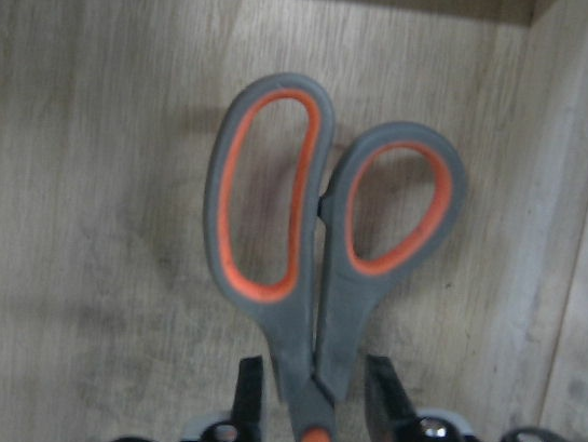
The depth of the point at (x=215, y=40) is 0.17 m.
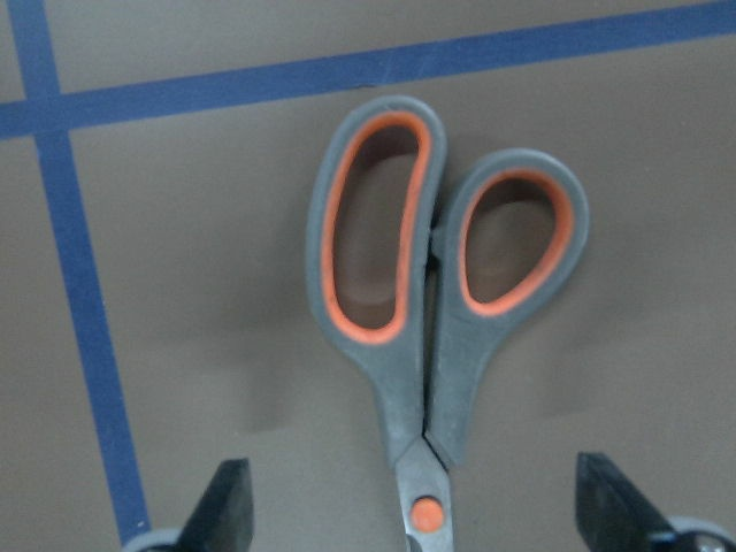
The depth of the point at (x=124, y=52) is 0.15 m.
